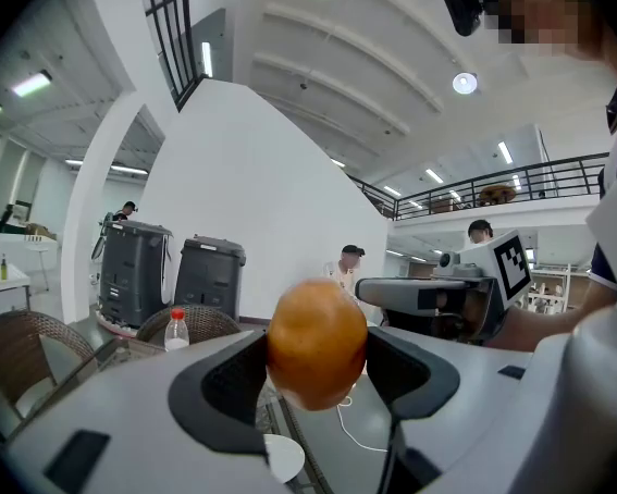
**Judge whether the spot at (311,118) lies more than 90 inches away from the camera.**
yep

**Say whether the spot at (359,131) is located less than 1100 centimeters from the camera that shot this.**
yep

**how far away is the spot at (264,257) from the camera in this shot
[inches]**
80.4 inches

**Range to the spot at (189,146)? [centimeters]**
168.7 centimeters

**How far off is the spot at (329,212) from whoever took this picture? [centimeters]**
239.8 centimeters

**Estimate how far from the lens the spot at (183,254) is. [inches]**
46.8 inches

